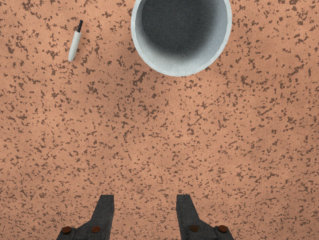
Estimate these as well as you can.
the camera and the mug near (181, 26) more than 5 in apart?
yes
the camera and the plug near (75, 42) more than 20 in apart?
no
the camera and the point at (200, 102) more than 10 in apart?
yes
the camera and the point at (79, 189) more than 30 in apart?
no
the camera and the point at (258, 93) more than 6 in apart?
yes
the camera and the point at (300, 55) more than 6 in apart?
yes
